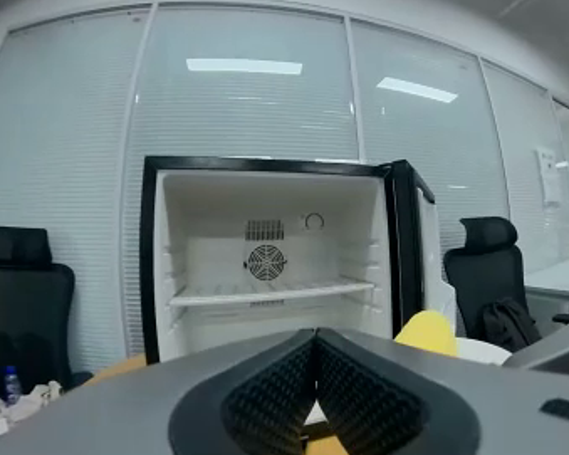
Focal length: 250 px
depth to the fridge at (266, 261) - 55.8 centimeters
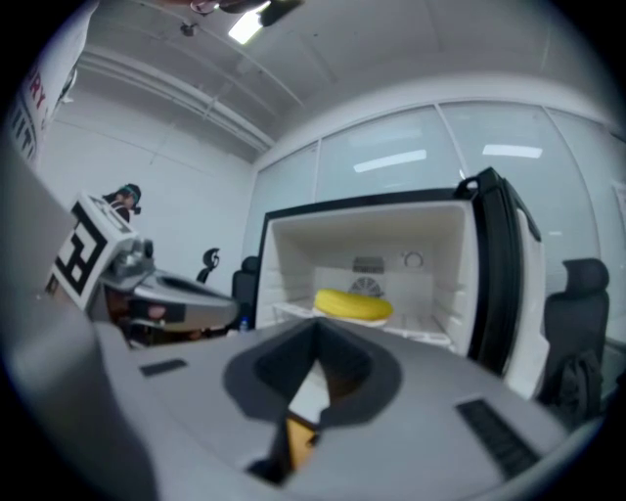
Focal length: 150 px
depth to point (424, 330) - 20.5 centimeters
